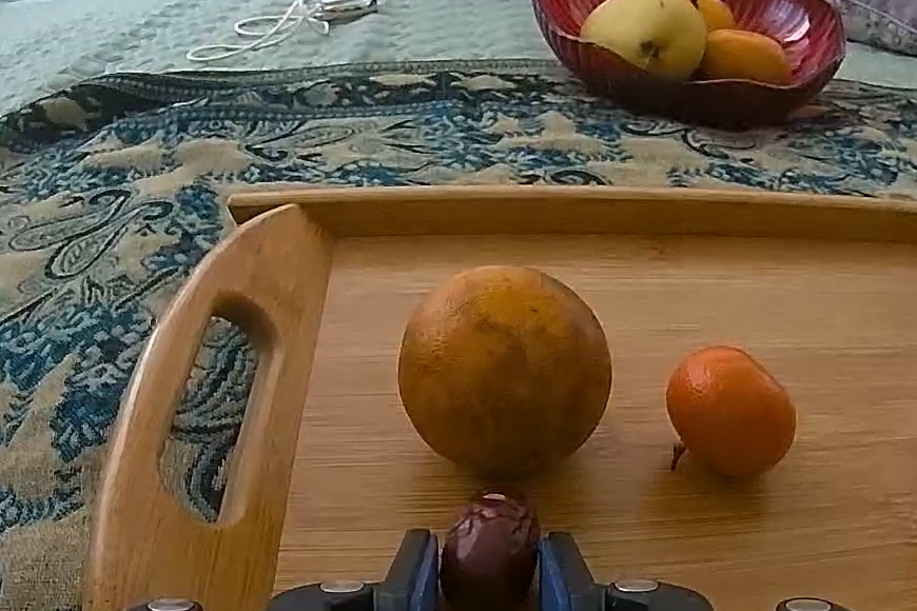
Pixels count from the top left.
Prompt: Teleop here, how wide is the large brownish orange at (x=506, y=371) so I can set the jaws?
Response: Probably around 5.1cm.

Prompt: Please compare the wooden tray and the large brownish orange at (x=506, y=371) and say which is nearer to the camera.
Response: The large brownish orange is in front.

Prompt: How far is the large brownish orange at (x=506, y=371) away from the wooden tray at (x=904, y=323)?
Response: About 17.6cm apart.

